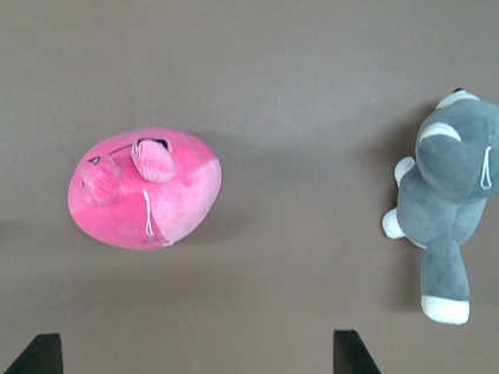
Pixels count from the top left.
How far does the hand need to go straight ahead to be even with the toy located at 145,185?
Roughly 33.0 cm ahead of the tips.

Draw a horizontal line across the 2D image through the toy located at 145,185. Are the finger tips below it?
Yes.

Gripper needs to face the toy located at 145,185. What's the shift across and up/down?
Go 7.5 cm to the left and 0.8 cm up.

